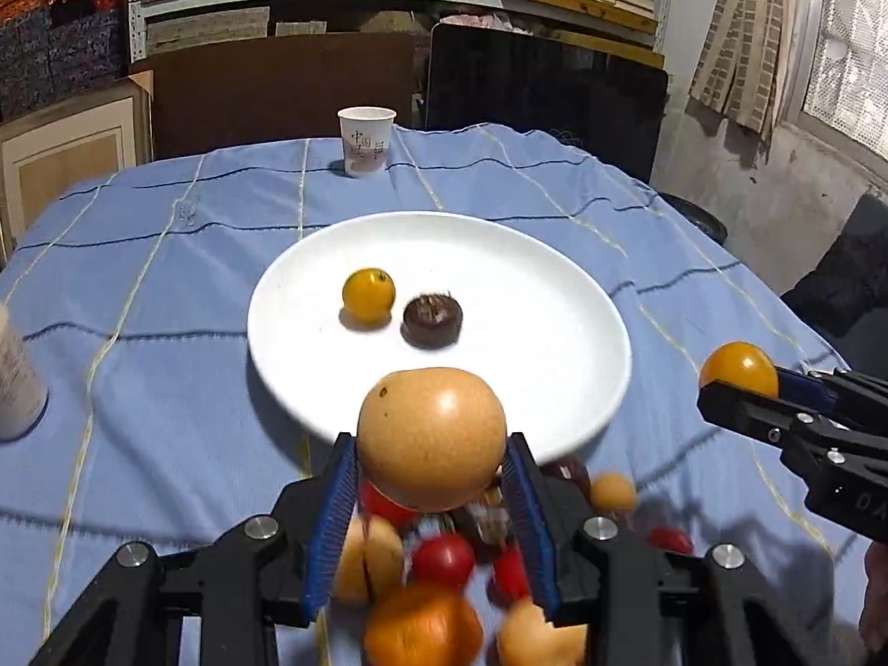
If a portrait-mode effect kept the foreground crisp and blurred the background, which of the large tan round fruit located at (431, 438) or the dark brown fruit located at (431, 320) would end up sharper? the large tan round fruit
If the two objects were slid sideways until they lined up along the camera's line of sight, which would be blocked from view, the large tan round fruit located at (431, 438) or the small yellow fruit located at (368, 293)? the small yellow fruit
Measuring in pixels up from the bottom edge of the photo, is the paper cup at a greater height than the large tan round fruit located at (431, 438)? yes
